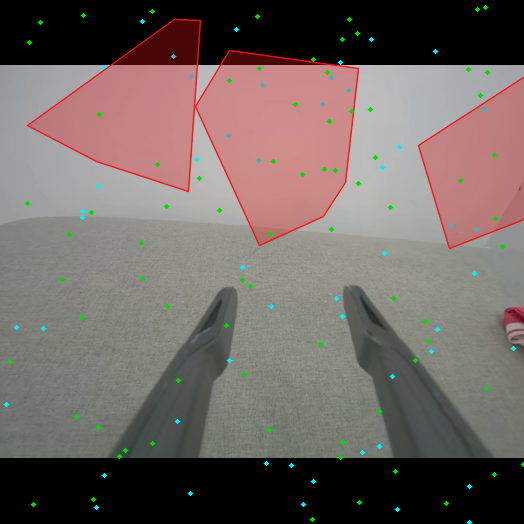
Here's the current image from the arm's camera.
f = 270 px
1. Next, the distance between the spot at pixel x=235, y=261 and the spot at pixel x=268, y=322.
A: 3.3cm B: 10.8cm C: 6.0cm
B: 10.8cm
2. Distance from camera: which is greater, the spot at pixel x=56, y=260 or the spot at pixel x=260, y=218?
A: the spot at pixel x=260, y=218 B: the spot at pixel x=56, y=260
A: the spot at pixel x=260, y=218
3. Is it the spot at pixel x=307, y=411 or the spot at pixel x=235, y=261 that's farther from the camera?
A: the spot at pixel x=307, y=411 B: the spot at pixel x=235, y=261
B: the spot at pixel x=235, y=261
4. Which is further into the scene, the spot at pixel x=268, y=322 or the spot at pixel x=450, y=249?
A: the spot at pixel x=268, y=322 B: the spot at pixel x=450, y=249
B: the spot at pixel x=450, y=249
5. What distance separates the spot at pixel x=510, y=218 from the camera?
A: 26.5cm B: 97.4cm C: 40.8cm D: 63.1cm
D: 63.1cm
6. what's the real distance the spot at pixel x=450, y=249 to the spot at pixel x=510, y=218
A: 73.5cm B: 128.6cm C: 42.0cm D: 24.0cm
C: 42.0cm
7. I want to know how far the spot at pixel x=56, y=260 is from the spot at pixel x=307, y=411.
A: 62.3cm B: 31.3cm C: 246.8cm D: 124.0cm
B: 31.3cm
